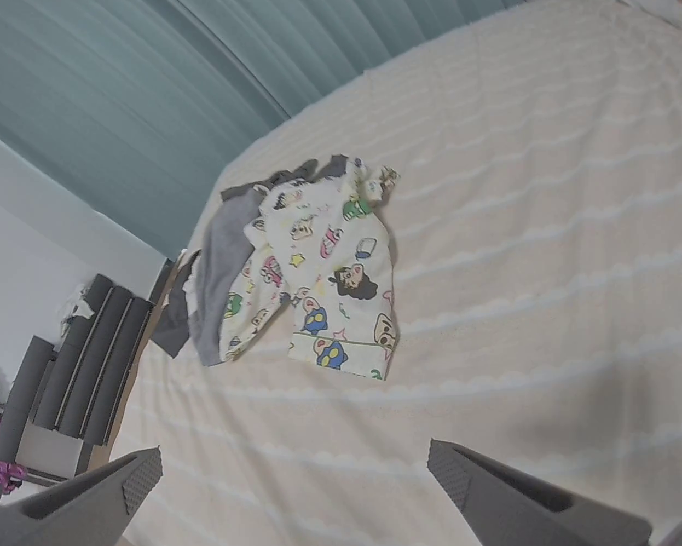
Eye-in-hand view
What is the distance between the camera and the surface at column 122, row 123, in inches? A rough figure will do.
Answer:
50 inches
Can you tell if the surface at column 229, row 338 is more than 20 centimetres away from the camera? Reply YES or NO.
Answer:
YES
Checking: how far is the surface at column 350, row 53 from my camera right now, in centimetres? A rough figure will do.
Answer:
115 centimetres
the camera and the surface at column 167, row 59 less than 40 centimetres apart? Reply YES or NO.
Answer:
NO
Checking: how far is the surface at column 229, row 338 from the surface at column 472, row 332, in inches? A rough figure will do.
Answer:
14 inches
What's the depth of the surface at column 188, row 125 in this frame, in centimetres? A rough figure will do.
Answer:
137 centimetres
